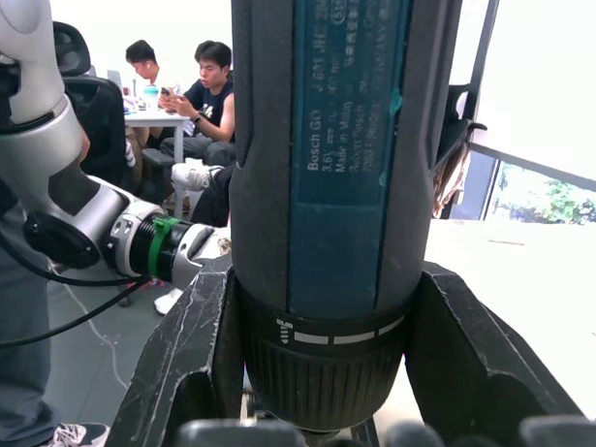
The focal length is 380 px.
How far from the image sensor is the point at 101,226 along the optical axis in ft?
0.988

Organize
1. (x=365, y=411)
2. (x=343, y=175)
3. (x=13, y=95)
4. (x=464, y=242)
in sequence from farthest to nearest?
(x=464, y=242)
(x=13, y=95)
(x=365, y=411)
(x=343, y=175)

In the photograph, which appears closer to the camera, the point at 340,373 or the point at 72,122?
the point at 340,373

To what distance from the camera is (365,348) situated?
7.4cm

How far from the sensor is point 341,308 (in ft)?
0.225

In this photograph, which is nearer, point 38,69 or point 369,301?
point 369,301

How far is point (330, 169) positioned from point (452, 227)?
622 mm

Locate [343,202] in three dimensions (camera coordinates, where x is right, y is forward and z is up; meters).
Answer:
(0.007, 0.062, 0.003)

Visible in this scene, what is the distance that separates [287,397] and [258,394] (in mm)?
11

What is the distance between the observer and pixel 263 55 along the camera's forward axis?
0.194 feet

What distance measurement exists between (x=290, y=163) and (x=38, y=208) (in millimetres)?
300

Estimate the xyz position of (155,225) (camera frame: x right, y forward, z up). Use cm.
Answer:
(-11.7, 31.0, -0.2)

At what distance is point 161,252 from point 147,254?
0.040 ft

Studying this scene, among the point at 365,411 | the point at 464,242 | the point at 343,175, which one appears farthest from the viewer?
the point at 464,242

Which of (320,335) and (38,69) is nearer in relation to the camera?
(320,335)

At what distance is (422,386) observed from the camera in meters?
0.079

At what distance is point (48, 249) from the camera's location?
301 mm

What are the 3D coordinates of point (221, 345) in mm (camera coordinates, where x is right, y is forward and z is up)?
(-13, 63, -20)

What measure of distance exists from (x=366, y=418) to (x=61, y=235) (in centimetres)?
28.7

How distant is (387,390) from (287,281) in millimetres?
41

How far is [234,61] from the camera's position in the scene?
6.4 cm

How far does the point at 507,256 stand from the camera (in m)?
0.535

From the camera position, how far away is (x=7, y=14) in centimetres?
20.7
